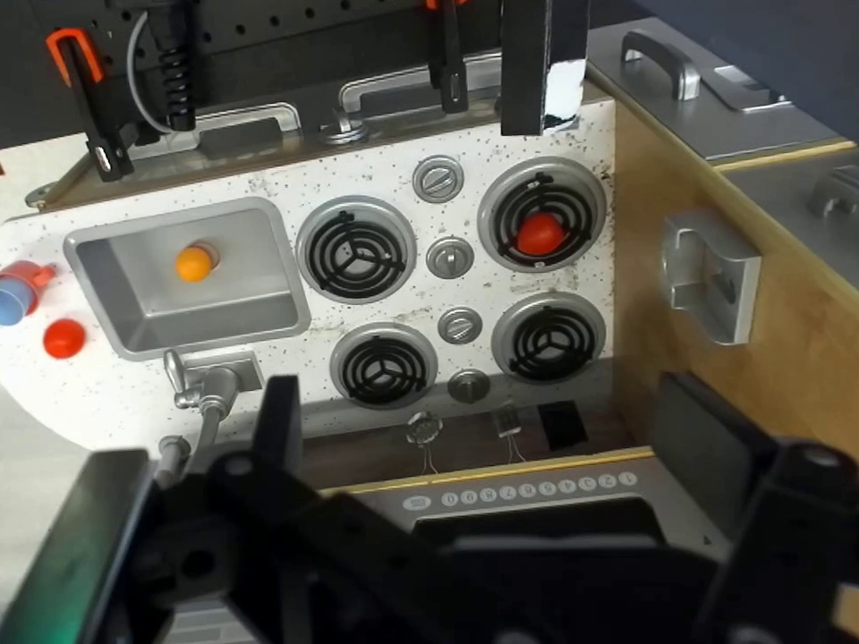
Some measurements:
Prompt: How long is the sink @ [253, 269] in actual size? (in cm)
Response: Roughly 25.1 cm at its longest.

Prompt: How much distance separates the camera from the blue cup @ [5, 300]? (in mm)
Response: That's 696 mm.

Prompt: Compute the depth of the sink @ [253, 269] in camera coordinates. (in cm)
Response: 81.2 cm or so.

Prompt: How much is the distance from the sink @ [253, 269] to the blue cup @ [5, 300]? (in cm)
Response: That's roughly 27.2 cm.

